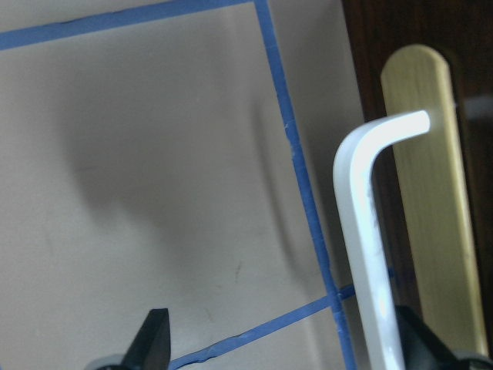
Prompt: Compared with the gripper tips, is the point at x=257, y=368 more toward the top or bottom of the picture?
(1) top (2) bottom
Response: 2

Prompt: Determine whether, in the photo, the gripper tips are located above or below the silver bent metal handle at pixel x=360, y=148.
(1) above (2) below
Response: 2

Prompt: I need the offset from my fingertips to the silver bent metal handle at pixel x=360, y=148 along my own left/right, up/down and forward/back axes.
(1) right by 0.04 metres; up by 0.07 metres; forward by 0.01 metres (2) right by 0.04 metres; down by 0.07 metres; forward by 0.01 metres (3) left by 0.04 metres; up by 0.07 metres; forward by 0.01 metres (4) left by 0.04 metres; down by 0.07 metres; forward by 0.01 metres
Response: 1

